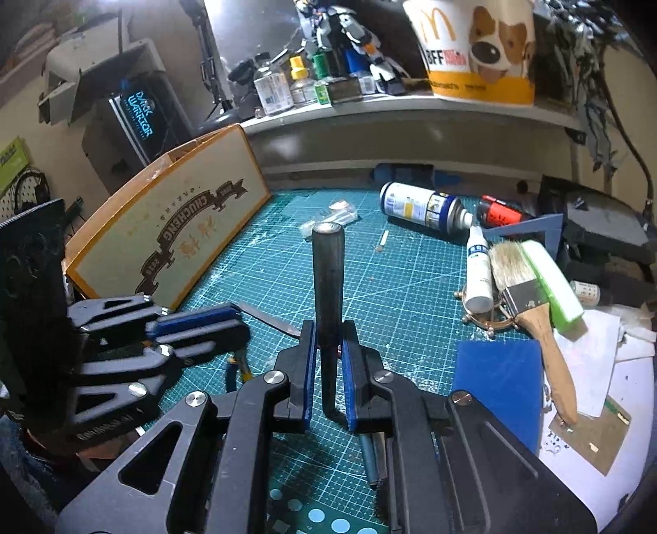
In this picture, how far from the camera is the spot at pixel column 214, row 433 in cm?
6.2 cm
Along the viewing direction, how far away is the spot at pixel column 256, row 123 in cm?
36.1 cm
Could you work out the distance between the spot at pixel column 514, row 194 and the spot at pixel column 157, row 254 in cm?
50.1 cm
